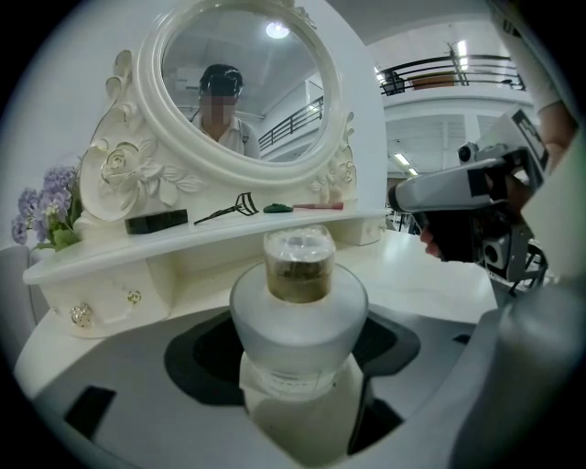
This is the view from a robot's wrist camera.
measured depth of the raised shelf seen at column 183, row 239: 9.6cm
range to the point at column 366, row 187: 52.7cm
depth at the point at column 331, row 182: 36.3cm
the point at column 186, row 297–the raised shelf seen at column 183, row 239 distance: 10.1cm
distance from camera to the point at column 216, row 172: 19.0cm
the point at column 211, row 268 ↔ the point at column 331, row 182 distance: 35.4cm
